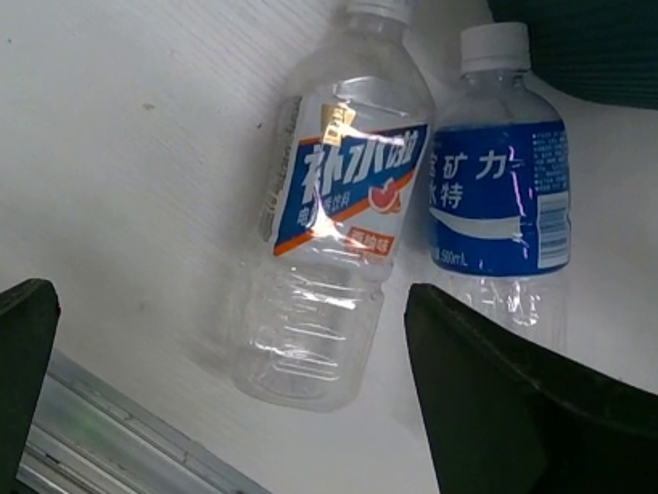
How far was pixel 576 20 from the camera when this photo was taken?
0.869ft

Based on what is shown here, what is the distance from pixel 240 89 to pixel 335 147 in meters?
0.078

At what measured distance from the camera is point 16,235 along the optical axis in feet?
1.012

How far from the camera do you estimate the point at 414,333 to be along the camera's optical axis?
0.150 meters

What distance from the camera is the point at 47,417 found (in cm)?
33.9

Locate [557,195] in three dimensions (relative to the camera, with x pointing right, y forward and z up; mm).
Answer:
(101, 296, 23)

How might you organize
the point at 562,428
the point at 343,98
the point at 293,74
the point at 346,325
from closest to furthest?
the point at 562,428
the point at 343,98
the point at 346,325
the point at 293,74

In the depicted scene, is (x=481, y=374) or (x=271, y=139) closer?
(x=481, y=374)

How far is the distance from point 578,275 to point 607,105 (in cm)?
9.4

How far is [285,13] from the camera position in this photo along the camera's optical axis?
312mm

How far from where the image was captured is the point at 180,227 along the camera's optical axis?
0.324 meters

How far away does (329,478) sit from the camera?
37.0cm

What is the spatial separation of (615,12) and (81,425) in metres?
0.323

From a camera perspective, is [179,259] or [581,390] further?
[179,259]

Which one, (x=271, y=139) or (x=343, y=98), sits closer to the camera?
(x=343, y=98)

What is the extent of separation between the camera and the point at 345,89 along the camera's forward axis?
0.872 feet

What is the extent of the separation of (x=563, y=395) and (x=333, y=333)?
204 millimetres

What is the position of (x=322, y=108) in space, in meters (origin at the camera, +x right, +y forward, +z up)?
(-0.003, 0.264, 0.058)

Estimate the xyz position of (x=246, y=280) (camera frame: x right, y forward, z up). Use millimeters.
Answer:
(-44, 337, -18)

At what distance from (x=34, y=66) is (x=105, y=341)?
14.7cm

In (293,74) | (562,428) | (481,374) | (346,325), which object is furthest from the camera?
(293,74)

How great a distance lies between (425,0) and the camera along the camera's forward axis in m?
0.324
